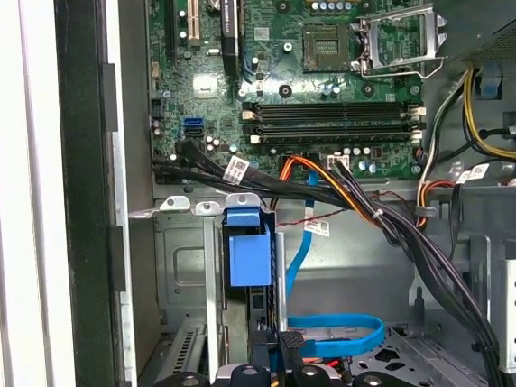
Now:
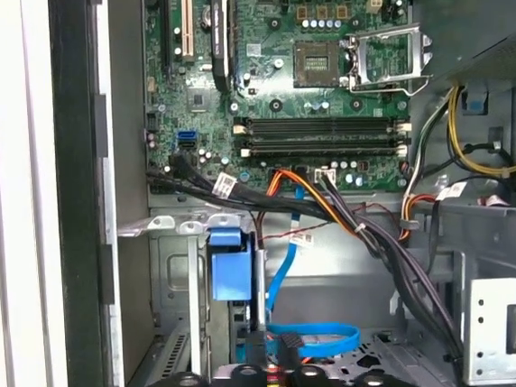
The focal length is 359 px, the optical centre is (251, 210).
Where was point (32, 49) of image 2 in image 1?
[31, 35]
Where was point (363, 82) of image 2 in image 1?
[375, 66]
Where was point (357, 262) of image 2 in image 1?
[371, 254]
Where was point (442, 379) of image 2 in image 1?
[466, 371]
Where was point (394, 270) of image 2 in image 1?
[416, 257]
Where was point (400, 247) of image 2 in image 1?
[421, 233]
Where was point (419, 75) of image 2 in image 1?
[433, 57]
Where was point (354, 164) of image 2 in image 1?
[367, 150]
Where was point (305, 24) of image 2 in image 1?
[314, 7]
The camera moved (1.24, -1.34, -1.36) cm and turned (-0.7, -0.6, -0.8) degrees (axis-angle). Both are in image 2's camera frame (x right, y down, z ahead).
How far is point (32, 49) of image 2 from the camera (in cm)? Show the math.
In image 1: (31, 35)
Lens distortion: small
Corrected for the turn = (31, 35) rotated by (0.7, 0.6, 0.8) degrees = (37, 28)
Disparity in y = 28 - 49 = -21 px
Pixels from centre = 28 - 210 = -182 px
Depth = (focal length * move down - pixels from centre * move ahead) / disparity = (359 * (-1.34) - (-182) * (-1.36)) / (-21) = (-481.06 - 247.52) / (-21) = -728.58 / (-21) = 34.7 cm
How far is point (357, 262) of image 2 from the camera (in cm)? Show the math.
In image 1: (371, 254)
Lens distortion: small
Corrected for the turn = (371, 254) rotated by (0.7, 0.6, 0.8) degrees = (374, 251)
Disparity in x = 374 - 357 = 17 px
Pixels from centre = 374 - 251 = 123 px
Depth = (focal length * move right - pixels from centre * move ahead) / disparity = (359 * 1.24 - 123 * (-1.36)) / 17 = (445.16 - (-167.28)) / 17 = 612.44 / 17 = 36.0 cm
